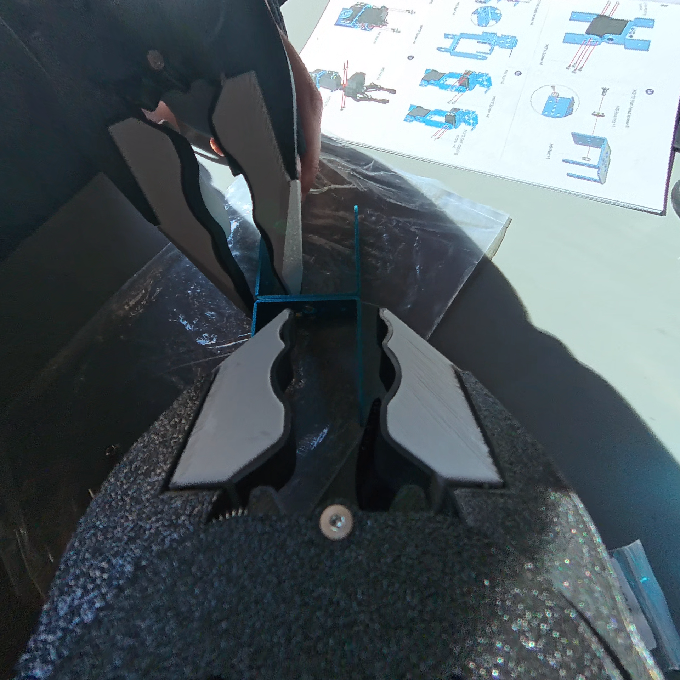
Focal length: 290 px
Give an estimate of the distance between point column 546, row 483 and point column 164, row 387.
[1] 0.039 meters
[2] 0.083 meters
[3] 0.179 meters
3
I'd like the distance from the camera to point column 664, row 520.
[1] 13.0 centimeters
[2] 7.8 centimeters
1
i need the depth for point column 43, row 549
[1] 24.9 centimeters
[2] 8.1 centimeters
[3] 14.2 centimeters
3
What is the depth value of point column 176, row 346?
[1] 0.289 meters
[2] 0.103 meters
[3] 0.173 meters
3
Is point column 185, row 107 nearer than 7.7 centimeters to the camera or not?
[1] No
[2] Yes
1
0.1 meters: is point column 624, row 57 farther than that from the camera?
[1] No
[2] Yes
2
